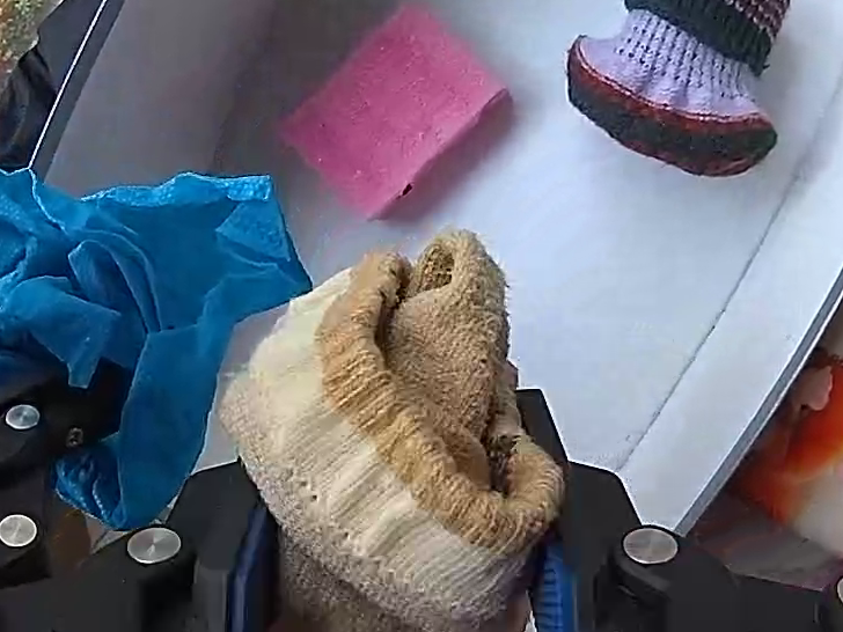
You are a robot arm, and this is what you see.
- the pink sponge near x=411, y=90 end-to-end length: 6.7cm
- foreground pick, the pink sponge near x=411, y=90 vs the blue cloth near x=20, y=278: the blue cloth
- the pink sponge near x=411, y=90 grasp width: 4.6cm
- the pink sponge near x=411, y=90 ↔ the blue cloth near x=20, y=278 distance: 14.7cm
